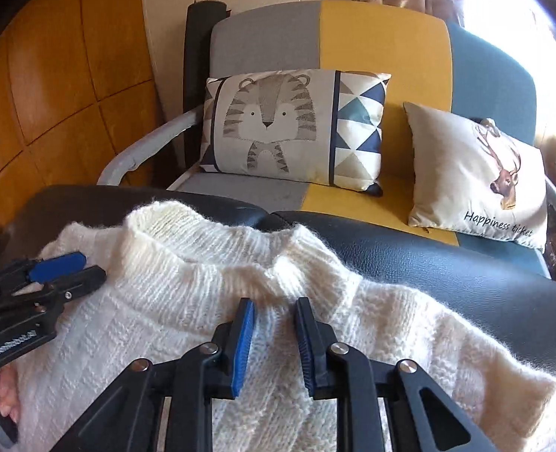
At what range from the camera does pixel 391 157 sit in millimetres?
543

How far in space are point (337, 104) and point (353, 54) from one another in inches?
7.61

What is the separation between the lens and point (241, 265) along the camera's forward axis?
0.138 metres

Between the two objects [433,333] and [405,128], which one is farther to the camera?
[405,128]

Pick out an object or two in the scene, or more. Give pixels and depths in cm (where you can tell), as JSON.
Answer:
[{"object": "white knitted sweater", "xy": [190, 311], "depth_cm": 12.0}, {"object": "tiger cushion", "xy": [276, 125], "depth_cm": 52.2}, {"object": "deer cushion", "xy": [473, 181]}]

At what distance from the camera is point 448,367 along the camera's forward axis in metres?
0.082

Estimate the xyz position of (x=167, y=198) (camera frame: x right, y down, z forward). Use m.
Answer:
(-0.128, -0.033, 0.245)

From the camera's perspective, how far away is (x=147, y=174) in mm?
1041

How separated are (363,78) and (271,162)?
316 millimetres

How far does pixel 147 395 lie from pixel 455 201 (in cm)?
55.2

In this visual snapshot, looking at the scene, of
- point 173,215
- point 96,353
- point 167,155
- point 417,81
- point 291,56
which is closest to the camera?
point 96,353

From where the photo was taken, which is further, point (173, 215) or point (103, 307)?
point (173, 215)

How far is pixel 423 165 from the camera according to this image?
0.436 meters

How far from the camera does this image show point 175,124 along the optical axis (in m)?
0.574

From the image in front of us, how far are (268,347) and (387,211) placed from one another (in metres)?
0.468

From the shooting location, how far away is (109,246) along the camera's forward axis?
153 mm

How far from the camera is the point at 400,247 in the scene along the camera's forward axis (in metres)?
0.166

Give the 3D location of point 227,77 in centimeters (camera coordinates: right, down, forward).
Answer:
(-14.7, -44.5, 57.0)
